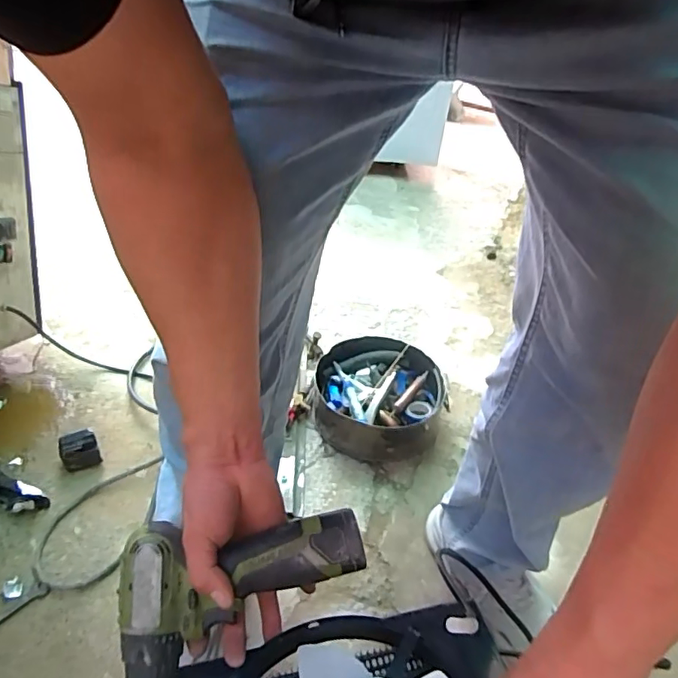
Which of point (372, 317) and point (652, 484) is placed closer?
point (652, 484)

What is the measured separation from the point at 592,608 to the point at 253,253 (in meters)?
0.31

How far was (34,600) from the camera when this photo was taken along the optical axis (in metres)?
0.67

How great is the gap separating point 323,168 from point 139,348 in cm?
77.8

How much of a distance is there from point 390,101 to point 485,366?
31.51 inches

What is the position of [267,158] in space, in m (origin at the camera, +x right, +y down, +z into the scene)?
(-0.056, -0.134, 0.421)

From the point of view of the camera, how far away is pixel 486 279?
1479 millimetres

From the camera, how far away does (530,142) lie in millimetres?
448

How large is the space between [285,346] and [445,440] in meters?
0.50

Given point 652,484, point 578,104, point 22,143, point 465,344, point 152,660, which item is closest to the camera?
point 652,484

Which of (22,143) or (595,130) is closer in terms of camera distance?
(595,130)

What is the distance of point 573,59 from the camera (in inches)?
15.24

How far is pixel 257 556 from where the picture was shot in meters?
0.40

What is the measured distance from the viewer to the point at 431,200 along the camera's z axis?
1.87m

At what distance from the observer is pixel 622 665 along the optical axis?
0.27 m

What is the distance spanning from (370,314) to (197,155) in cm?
94.1

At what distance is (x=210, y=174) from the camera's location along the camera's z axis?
358 mm

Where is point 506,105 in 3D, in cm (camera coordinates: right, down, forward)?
(12.8, -17.7, 44.2)

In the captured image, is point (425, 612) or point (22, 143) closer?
point (425, 612)

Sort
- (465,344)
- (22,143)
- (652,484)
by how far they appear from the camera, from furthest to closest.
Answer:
(465,344) → (22,143) → (652,484)

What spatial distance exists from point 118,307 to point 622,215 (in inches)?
40.27

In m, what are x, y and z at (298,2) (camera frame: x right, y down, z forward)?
(-0.030, -0.231, 0.400)

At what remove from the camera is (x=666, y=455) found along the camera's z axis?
26.9 centimetres
